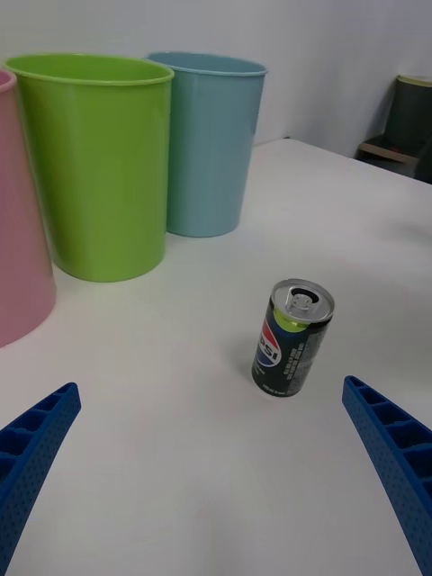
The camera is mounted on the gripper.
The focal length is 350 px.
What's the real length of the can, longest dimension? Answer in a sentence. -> In the real world, the longest dimension of the can is about 110 millimetres.
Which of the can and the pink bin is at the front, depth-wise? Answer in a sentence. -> Of the can and the pink bin, nearest the camera position is the can.
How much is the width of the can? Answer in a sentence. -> The width across the can works out to 49 millimetres.
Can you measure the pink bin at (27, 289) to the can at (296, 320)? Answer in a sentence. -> From the pink bin at (27, 289) to the can at (296, 320) it is 256 millimetres.
